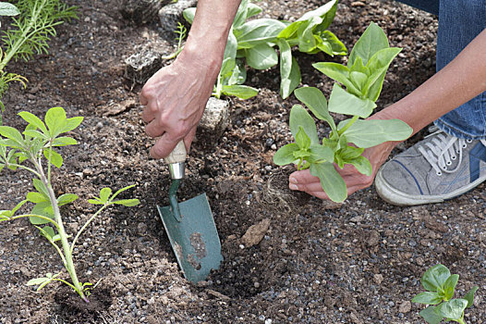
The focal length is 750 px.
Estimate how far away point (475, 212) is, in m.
1.188
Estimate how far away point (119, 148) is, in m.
1.202
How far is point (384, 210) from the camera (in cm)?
119.2
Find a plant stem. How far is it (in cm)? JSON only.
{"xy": [62, 234], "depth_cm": 100.4}
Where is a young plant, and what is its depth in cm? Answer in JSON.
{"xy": [347, 127], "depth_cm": 98.6}
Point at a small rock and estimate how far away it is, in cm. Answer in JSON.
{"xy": [256, 233], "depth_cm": 113.1}
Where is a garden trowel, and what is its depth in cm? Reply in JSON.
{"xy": [190, 224], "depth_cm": 114.5}
